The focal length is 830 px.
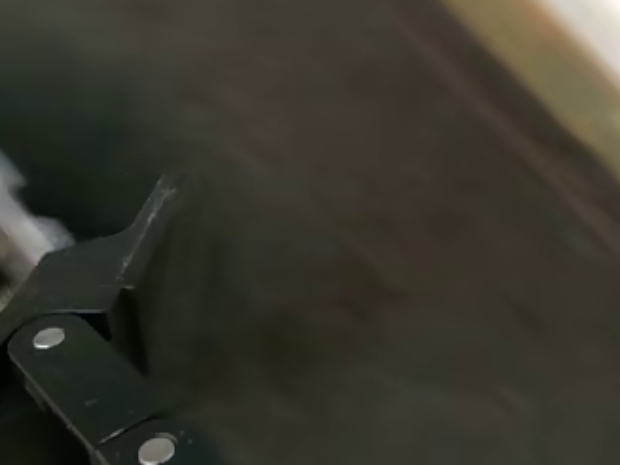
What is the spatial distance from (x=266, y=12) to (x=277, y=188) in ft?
0.28

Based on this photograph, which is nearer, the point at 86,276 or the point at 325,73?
the point at 86,276

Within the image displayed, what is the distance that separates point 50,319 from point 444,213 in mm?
227

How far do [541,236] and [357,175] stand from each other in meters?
0.08

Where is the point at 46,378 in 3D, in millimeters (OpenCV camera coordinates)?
(-31, 17, 104)

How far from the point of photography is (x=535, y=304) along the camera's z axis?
315 millimetres

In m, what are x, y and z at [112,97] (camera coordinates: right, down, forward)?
(-0.076, -0.053, 0.330)

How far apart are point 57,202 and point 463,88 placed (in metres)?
0.17

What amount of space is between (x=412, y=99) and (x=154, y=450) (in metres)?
0.27

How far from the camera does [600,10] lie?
445mm

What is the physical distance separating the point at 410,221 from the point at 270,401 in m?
0.09

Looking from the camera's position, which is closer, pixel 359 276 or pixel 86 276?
pixel 86 276

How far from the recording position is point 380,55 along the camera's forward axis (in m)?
0.35

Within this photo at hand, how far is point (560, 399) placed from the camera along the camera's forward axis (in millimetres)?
304

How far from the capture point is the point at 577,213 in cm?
33.0

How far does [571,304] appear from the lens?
316mm

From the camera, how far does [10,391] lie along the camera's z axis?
112 millimetres

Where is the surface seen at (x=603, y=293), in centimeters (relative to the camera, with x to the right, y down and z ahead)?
(11.7, 2.4, 32.0)

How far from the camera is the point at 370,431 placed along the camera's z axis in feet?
0.96

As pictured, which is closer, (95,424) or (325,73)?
(95,424)

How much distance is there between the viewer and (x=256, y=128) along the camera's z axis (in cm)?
33.3
